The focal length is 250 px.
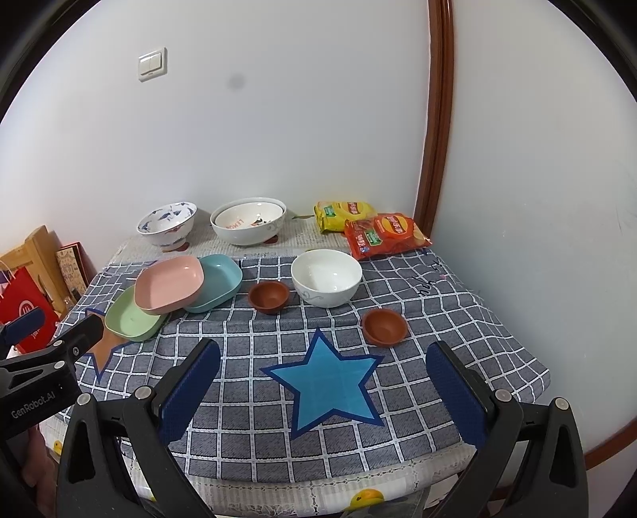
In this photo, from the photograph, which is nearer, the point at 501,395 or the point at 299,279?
the point at 501,395

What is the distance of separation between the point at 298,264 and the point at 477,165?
0.51 metres

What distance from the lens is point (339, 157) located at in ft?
2.11

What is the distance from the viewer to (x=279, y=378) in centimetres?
31.3

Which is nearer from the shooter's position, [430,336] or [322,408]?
[322,408]

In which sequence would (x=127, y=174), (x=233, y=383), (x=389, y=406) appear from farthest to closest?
(x=127, y=174) → (x=233, y=383) → (x=389, y=406)

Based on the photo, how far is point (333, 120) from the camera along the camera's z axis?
0.58m

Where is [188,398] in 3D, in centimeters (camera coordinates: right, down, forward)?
(-5.1, 4.7, 7.3)

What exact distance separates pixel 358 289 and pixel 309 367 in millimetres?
188

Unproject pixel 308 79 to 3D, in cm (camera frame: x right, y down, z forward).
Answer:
(-4.0, -50.2, 49.8)

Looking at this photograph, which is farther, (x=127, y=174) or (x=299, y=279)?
(x=127, y=174)

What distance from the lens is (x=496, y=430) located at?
0.05 m

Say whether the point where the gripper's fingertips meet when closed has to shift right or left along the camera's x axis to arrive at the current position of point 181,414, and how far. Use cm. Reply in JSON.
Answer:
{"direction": "left", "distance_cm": 5.2}

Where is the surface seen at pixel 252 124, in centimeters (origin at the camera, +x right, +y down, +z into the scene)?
(-18.9, -39.0, 54.8)

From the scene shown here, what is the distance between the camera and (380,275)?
494mm

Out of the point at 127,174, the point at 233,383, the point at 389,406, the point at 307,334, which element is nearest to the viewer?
the point at 389,406

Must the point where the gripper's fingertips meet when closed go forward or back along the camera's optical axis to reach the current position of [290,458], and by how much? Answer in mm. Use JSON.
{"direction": "forward", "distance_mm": 93}

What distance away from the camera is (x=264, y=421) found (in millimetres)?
260

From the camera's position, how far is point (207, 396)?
0.912ft

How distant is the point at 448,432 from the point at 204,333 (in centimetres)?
38.6

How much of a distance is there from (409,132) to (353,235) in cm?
39.5

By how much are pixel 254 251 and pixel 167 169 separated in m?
0.38

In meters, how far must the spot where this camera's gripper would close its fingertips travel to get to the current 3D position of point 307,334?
0.25

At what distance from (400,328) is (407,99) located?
632 mm

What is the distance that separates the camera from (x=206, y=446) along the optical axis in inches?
8.63

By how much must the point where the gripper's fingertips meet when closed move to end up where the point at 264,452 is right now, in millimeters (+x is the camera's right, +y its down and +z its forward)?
(-70, 177, 96)

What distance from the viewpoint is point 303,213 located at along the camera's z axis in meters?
0.73
